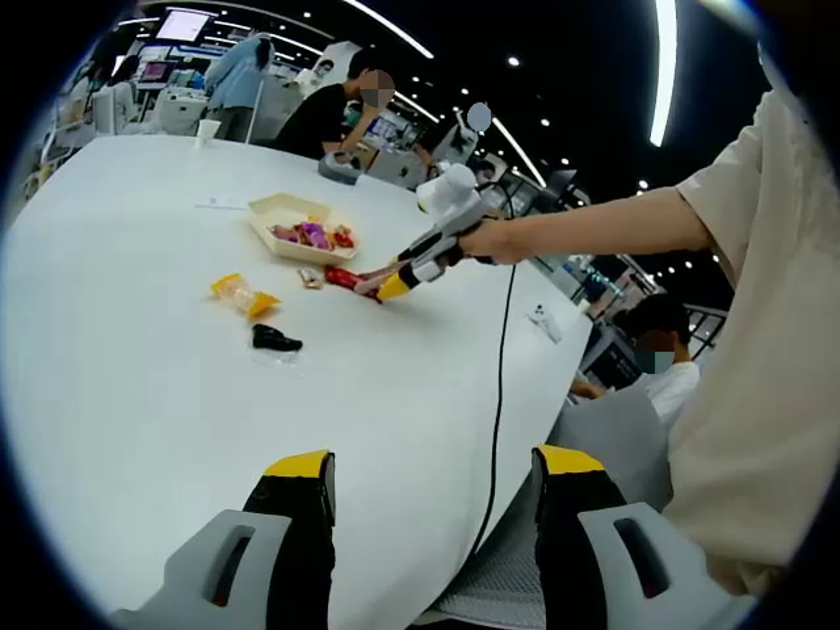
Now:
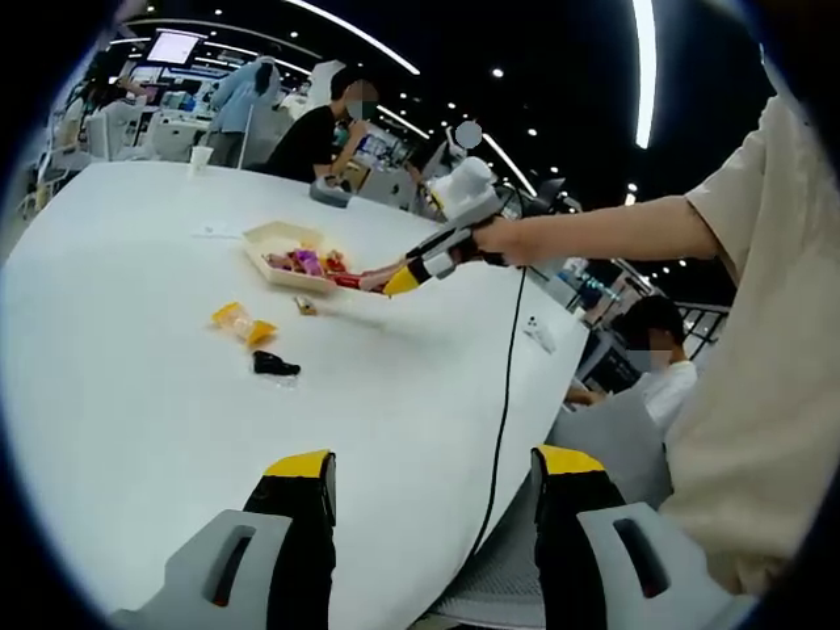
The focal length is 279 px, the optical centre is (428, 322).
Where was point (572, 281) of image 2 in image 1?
[577, 273]
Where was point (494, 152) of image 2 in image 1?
[505, 140]
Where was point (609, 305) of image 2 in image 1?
[612, 300]
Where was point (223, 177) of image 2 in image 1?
[230, 151]
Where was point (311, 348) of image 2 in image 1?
[314, 323]
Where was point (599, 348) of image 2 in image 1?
[600, 342]
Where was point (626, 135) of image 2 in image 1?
[640, 133]
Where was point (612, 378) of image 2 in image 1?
[613, 374]
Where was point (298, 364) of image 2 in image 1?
[300, 339]
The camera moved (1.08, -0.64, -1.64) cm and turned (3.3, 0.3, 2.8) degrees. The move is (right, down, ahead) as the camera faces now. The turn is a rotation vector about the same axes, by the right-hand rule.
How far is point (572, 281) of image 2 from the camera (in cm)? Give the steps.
In image 1: (577, 273)
Lens distortion: too large to triangulate
Estimated depth: about 433.5 cm
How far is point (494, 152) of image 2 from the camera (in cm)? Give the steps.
In image 1: (505, 140)
Lens distortion: too large to triangulate
Estimated depth: about 476.6 cm
